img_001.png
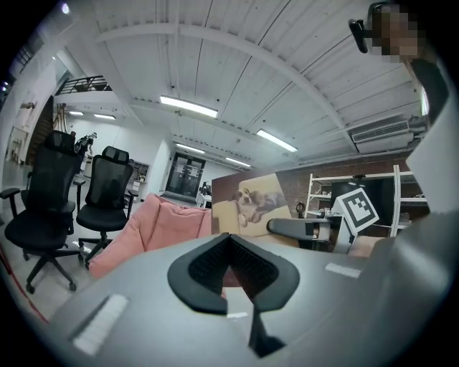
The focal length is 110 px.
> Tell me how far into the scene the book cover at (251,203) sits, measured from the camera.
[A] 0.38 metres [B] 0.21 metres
B
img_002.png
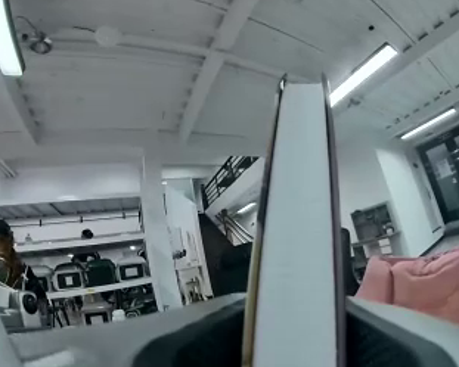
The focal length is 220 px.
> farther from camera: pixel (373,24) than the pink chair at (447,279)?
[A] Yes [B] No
A
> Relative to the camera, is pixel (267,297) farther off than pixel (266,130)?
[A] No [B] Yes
A
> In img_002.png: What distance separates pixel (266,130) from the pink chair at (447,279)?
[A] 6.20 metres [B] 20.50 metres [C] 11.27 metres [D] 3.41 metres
D
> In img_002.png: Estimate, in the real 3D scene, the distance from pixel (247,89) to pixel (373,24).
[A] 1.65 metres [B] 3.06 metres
A
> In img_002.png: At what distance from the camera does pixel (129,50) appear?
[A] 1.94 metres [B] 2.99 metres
A
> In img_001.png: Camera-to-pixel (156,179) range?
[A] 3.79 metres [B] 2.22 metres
A
